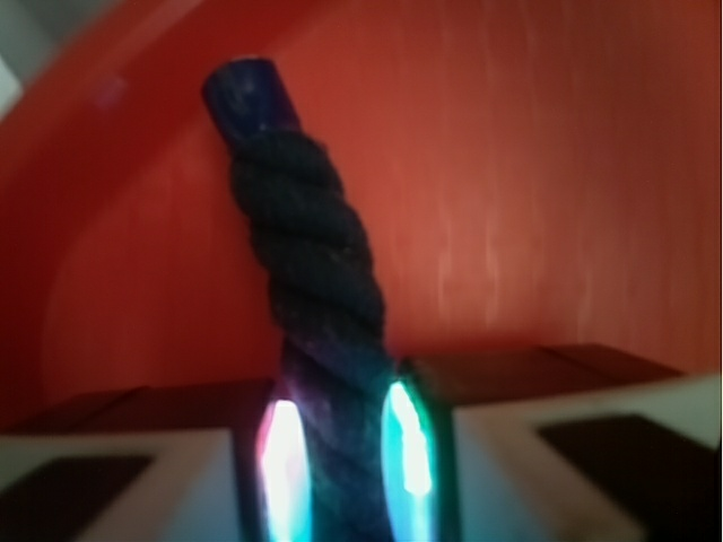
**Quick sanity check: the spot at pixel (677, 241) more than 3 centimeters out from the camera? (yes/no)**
Yes

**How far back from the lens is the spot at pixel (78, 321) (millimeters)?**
70 millimeters

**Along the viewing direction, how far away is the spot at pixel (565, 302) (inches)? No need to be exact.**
3 inches

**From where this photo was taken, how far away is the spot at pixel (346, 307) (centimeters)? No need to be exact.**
6 centimeters

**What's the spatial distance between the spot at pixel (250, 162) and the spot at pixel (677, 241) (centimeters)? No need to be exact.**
8 centimeters

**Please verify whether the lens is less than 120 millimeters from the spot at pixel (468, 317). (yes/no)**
Yes

